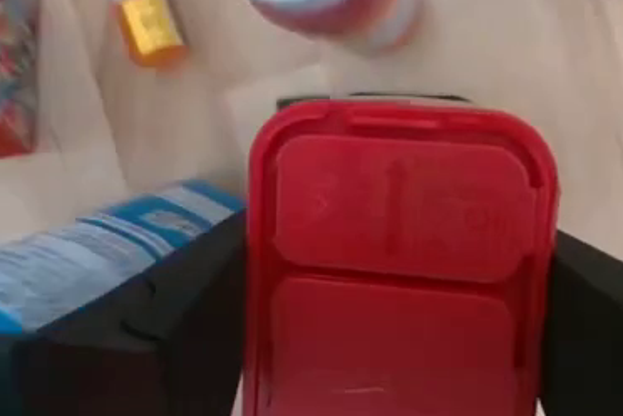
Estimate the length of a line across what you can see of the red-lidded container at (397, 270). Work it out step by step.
Actual size ≈ 4.8 cm
Edges: (247, 264), (548, 272)
Size in pixels = √((548 - 247)² + (272 - 264)²) = 301 px
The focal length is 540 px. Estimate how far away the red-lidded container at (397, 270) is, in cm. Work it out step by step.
Depth = focal length · actual size / size in pixels = 540 · 4.8 / 301 = 8.6 cm
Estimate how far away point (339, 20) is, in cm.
11.0
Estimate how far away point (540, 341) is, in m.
0.085
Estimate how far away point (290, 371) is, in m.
0.088
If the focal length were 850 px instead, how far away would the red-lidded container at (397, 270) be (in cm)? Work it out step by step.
Depth = focal length · actual size / size in pixels = 850 · 4.8 / 301 = 13.6 cm
